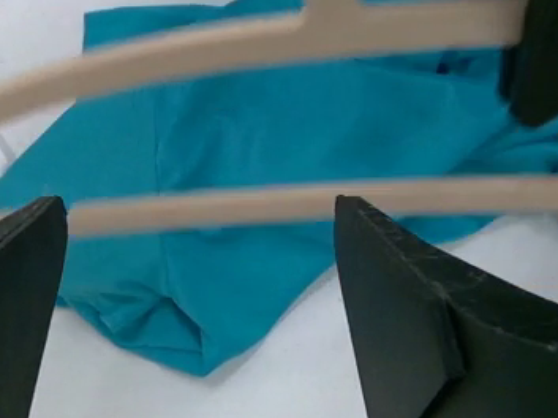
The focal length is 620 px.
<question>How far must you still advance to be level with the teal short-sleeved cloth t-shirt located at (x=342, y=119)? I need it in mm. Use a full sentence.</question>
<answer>Ignoring sideways offset, the teal short-sleeved cloth t-shirt located at (x=342, y=119) is ahead of the fingertips along the gripper's pointing direction by 157 mm.</answer>
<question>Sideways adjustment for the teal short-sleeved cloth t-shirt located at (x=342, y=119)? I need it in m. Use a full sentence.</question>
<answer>In the left-right direction, the teal short-sleeved cloth t-shirt located at (x=342, y=119) is displaced from the claw by 0.078 m right.</answer>
